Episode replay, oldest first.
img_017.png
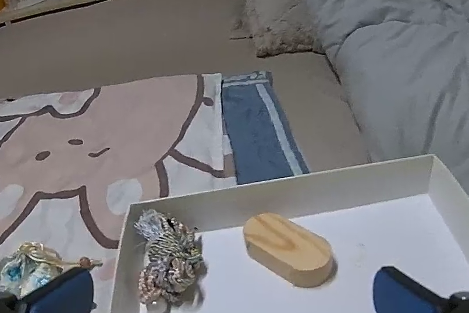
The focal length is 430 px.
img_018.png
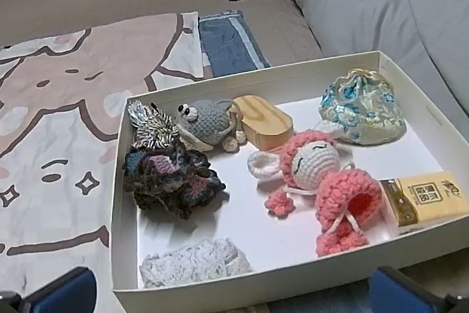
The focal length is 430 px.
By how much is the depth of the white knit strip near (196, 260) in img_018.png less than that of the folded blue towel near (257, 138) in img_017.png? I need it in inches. 9.5 in.
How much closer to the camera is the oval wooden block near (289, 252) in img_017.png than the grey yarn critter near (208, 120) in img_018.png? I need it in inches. 2.6 in.
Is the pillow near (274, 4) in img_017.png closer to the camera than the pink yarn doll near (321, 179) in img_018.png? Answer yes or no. No.
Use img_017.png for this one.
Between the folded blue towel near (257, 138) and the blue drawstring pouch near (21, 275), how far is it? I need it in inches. 12.7 in.
